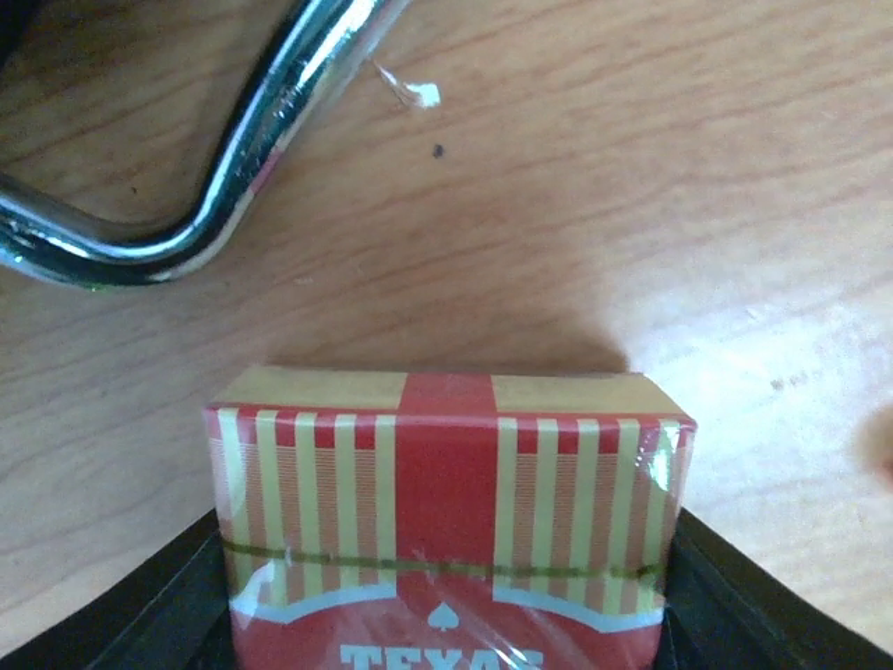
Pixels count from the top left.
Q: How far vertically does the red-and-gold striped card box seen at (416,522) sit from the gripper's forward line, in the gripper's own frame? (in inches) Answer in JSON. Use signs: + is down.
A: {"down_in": -0.8}
